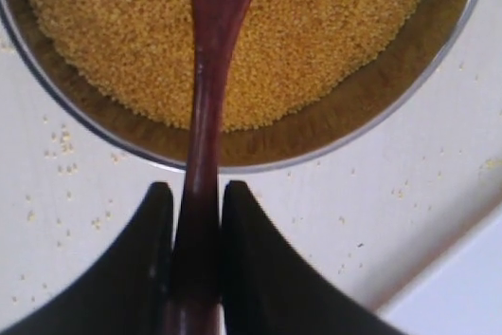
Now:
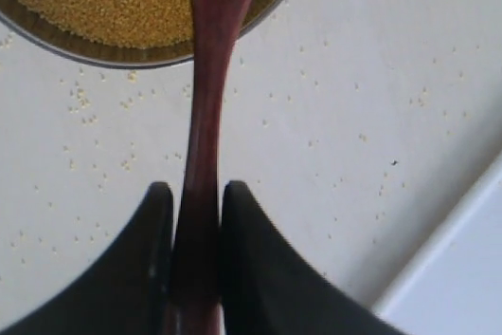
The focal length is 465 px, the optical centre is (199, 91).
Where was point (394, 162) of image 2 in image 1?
[360, 244]
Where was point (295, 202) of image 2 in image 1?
hidden
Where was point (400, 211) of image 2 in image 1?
[352, 288]
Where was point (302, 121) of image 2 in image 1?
[294, 198]
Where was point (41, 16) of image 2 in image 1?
[79, 72]
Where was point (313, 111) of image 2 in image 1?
[307, 189]
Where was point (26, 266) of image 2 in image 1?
out of view
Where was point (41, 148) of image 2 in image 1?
out of view
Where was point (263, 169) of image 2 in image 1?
hidden
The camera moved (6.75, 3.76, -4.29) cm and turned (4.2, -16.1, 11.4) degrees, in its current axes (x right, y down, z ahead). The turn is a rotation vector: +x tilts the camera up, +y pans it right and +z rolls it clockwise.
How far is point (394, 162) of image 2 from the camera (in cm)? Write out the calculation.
In image 1: (360, 244)
Lens distortion: small
Without the rotation = (360, 244) rotated by (-4.2, 16.1, -11.4) degrees = (573, 256)
Shift in x = 573 − 394 = 179 px
Pixels from centre = 573 − 199 = 374 px
Depth = (focal length × move right − pixels from centre × move ahead) ÷ shift = (465 × 6.75 − 374 × (-4.29)) ÷ 179 = (3138.75 − (-1604.46)) ÷ 179 = 4743.21 ÷ 179 = 26.5 cm
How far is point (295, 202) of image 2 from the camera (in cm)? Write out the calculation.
In image 1: hidden, so can't triangulate
Estimated depth ≈ 26.6 cm
